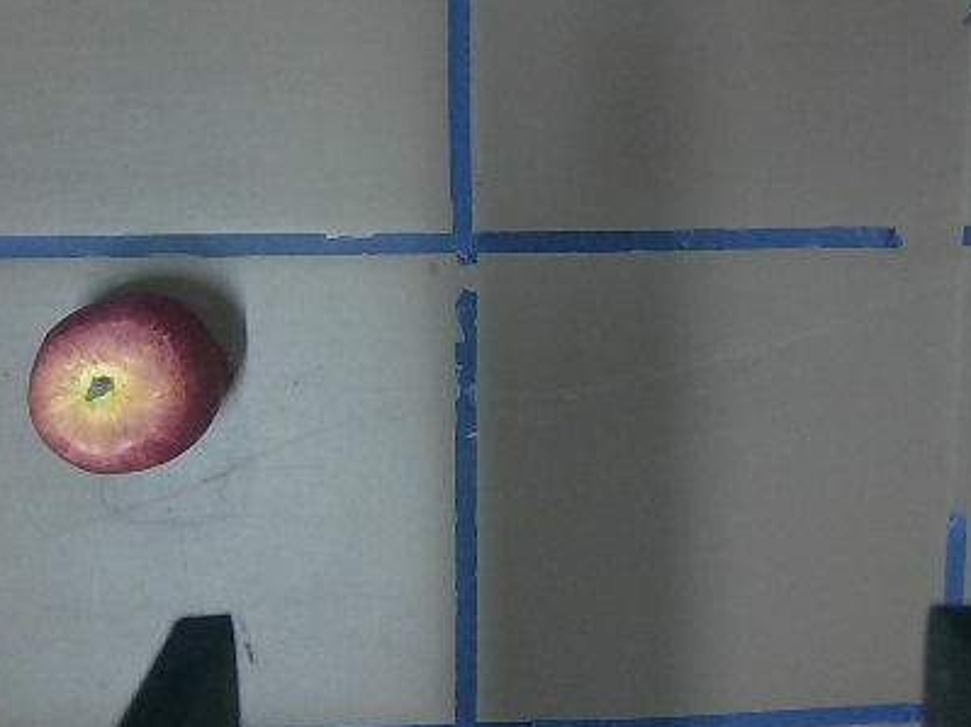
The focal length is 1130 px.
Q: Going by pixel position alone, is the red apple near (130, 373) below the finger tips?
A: No
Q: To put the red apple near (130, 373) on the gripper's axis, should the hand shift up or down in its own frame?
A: Down
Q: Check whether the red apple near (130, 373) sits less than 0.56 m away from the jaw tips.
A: Yes
